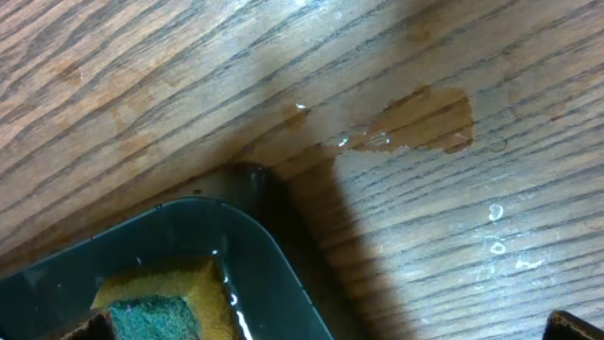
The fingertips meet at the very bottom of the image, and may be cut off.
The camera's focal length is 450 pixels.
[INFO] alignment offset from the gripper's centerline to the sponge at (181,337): 5.5 cm to the left / 5.5 cm down
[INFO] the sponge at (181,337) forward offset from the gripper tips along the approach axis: 5.3 cm
